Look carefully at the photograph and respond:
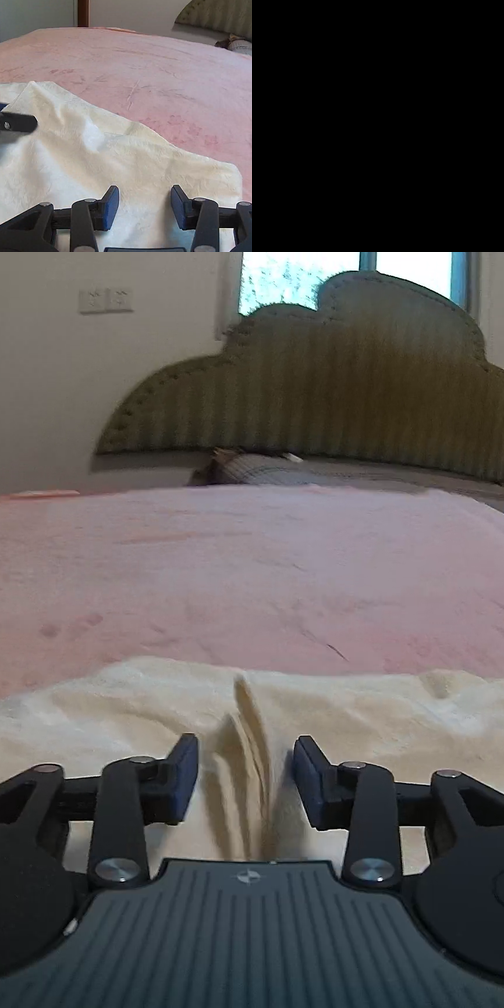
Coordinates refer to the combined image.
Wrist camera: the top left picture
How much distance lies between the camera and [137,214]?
5.06 inches

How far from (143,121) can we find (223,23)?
1246 millimetres

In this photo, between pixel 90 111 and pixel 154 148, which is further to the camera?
pixel 90 111

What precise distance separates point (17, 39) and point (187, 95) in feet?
2.286

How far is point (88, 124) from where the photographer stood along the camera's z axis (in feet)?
0.634

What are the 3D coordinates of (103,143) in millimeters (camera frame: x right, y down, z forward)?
(-20, 15, 177)

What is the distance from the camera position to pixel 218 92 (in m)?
0.339

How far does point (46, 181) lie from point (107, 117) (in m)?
0.092

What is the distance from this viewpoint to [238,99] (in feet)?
1.055

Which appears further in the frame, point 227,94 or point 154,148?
point 227,94

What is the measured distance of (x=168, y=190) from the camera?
0.142 metres

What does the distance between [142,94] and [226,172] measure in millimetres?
201

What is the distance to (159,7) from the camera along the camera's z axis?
1.296m

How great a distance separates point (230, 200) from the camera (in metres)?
0.127

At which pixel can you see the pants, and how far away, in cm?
[92, 156], 16.6 cm

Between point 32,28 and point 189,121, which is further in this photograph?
point 32,28

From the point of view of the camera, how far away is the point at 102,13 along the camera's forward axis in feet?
4.943

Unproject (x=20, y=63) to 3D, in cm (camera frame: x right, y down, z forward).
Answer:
(-26.2, -15.6, 44.3)
